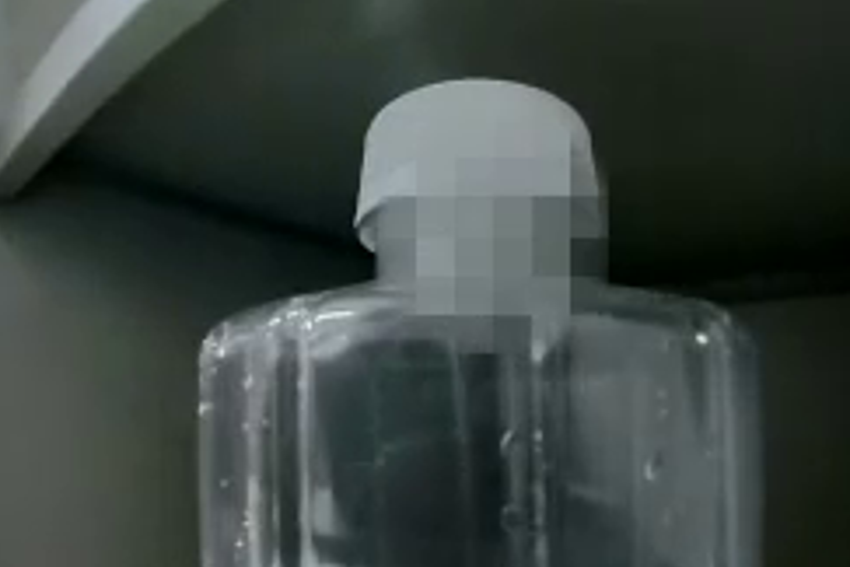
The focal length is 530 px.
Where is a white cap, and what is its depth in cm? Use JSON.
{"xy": [452, 141], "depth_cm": 9.0}
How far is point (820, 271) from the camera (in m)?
0.29
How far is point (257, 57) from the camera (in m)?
0.11
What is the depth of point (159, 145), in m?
0.15
